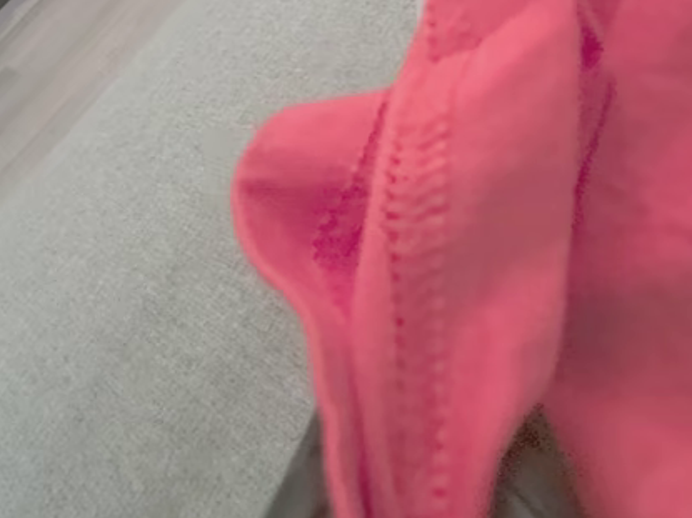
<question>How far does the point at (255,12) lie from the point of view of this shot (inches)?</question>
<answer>about 15.5 inches</answer>
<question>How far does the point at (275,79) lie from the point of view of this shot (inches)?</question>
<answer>about 12.7 inches</answer>
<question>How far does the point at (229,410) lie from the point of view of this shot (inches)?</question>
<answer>about 9.0 inches</answer>
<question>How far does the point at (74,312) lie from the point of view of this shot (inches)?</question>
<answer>about 12.8 inches</answer>
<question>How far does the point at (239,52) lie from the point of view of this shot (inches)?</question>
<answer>about 14.7 inches</answer>
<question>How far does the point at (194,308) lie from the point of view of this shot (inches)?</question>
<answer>about 10.5 inches</answer>
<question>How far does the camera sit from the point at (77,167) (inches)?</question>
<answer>about 16.4 inches</answer>
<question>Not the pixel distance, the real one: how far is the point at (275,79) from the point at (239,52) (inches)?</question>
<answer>about 2.3 inches</answer>
